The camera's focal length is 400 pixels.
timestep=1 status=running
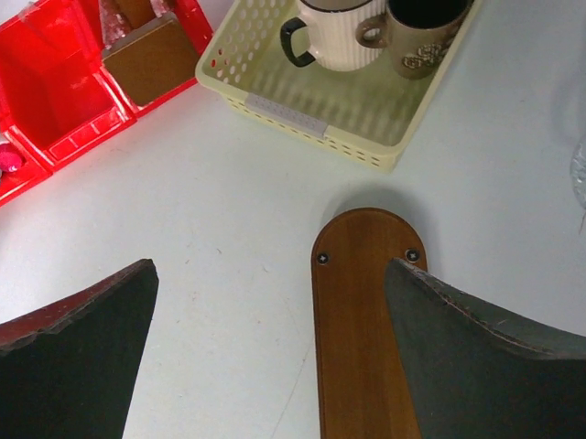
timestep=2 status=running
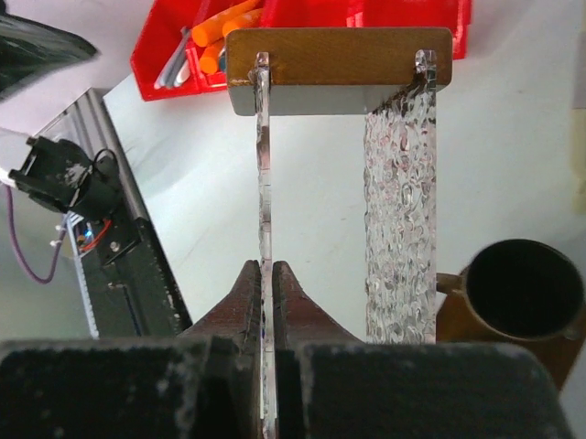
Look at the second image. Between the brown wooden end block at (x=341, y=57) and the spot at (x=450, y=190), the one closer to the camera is the brown wooden end block at (x=341, y=57).
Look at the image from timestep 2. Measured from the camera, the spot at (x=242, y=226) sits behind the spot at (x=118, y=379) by 47.0 cm.
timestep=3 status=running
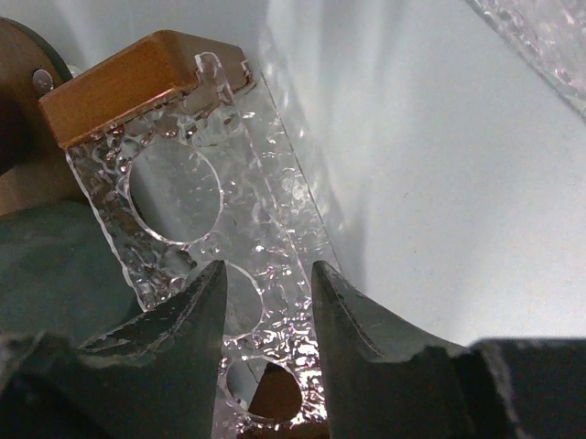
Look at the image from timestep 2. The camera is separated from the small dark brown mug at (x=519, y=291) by 30.2 cm.
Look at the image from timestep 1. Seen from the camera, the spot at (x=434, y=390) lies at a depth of 10.7 cm.
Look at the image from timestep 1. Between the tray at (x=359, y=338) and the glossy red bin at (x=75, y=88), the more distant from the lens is the glossy red bin.
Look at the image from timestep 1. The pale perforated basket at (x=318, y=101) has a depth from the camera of 42.7 cm.
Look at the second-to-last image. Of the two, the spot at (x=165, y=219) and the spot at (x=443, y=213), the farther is the spot at (x=165, y=219).
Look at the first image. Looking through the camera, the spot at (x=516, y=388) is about 7.2 cm away.
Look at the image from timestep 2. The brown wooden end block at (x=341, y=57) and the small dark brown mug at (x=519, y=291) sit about 25.3 cm from each other.
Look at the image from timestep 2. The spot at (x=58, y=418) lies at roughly 3.0 cm from the camera.
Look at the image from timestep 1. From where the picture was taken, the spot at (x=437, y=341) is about 10.5 cm away.
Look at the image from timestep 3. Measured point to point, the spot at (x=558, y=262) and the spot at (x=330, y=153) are 11.9 cm apart.
